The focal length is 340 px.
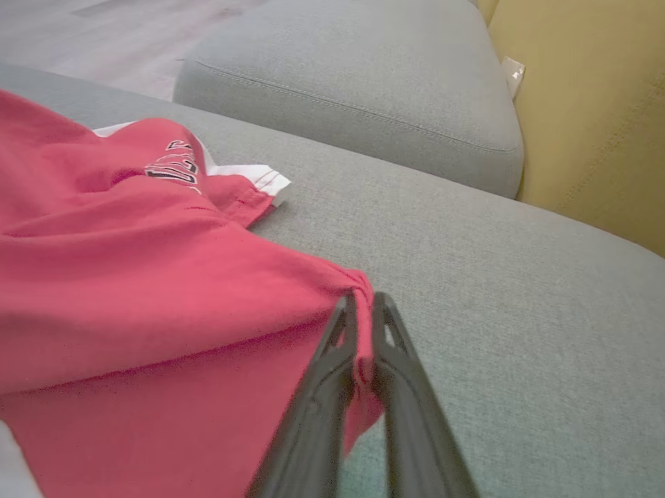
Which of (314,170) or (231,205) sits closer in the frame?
(231,205)

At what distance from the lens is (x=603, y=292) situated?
0.822 feet

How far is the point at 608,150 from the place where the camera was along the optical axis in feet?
1.30

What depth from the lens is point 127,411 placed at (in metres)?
0.13

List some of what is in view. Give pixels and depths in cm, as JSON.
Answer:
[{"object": "red fabric", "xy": [90, 277], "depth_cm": 13.2}]

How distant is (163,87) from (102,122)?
1.00 metres

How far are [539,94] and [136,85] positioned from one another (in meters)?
1.12

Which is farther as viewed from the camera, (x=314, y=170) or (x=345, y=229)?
(x=314, y=170)

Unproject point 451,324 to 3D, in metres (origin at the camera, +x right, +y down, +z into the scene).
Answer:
(0.072, 0.045, 0.198)

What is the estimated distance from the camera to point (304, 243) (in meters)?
0.22

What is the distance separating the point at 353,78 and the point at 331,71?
0.111ft

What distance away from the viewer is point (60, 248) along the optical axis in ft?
0.44

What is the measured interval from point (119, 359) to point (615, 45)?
1.932 feet

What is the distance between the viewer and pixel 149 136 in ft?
0.73

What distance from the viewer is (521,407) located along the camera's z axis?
16.8 centimetres

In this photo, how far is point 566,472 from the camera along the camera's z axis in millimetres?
148

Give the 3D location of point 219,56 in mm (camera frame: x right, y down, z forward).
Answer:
(-160, -275, 521)

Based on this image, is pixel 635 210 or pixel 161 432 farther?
pixel 635 210
